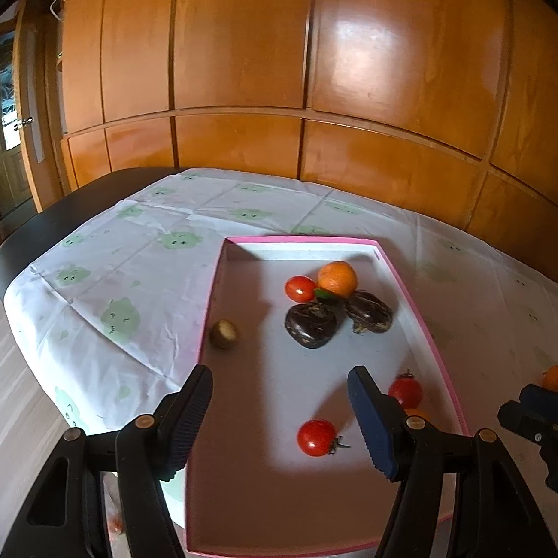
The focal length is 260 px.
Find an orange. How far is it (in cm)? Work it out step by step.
Pixel: (337, 277)
Endpoints: (320, 269), (356, 285)
Span in pixels = sqrt((356 - 320)^2 + (285 - 269)^2) = 39 px
Actual span: about 3.9 cm
Depth = focal length * actual span / span in pixels = 260 * 3.9 / 39 = 26.0 cm
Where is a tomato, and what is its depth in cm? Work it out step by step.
Pixel: (301, 287)
Endpoints: (285, 286), (314, 291)
Span in pixels = sqrt((314 - 285)^2 + (291 - 286)^2) = 29 px
Actual span: about 2.8 cm
Depth = focal length * actual span / span in pixels = 260 * 2.8 / 29 = 25.1 cm
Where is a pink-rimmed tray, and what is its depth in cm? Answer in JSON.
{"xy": [258, 496], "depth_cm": 13.2}
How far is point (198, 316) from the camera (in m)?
0.246
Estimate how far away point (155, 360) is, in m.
0.205
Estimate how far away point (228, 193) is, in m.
0.463
